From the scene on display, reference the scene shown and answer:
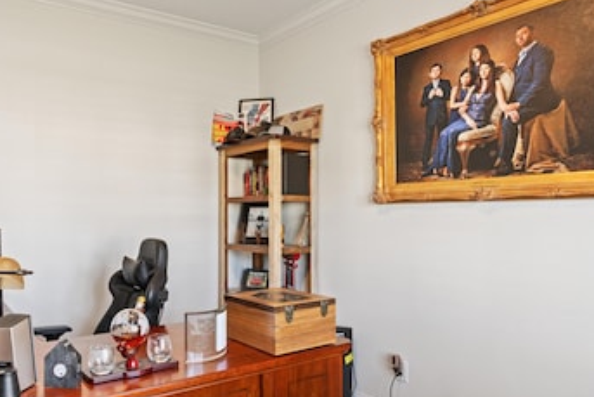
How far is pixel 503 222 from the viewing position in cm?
242

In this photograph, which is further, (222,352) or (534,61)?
(534,61)

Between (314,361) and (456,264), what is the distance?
1159 mm

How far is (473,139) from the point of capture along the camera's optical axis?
99.6 inches

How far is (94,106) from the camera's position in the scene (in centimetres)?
289

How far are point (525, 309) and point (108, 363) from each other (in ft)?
6.10

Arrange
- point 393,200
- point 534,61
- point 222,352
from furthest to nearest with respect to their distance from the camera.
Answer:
point 393,200 > point 534,61 > point 222,352

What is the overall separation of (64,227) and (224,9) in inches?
70.0

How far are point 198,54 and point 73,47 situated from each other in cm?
92

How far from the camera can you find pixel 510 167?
7.86 ft

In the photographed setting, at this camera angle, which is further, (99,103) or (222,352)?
(99,103)

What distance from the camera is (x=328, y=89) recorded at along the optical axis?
3.25 meters

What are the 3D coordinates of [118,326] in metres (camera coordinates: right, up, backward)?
(-0.56, -0.40, -1.38)

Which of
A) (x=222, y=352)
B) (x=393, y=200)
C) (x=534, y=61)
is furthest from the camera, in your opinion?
(x=393, y=200)

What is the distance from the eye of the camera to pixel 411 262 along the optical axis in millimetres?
2768

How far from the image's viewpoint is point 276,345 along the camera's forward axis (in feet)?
5.26

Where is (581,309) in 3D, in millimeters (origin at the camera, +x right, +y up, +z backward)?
(1121, -463, -2195)

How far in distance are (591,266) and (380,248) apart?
1012 millimetres

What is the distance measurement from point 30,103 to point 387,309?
242 cm

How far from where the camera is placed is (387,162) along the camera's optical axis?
2.87m

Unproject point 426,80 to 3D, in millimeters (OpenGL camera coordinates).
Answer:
(637, 603, -2724)

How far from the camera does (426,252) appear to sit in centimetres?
270
